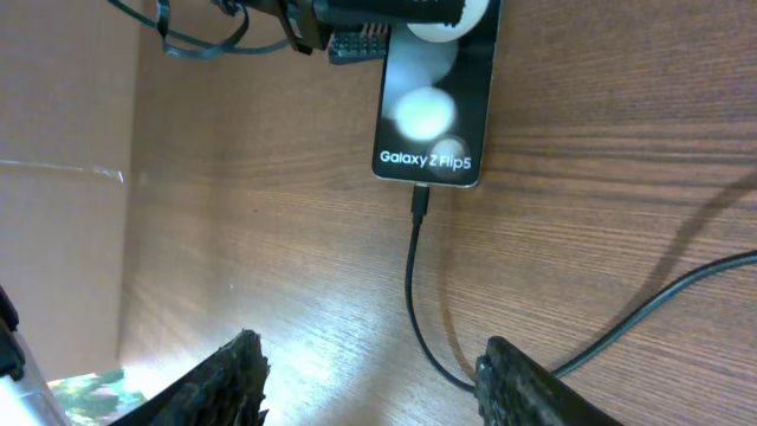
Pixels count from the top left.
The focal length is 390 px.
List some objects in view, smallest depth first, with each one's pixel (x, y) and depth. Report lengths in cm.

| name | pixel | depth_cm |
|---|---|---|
| black smartphone | [433, 108] | 24.2 |
| black charging cable | [420, 200] | 26.0 |

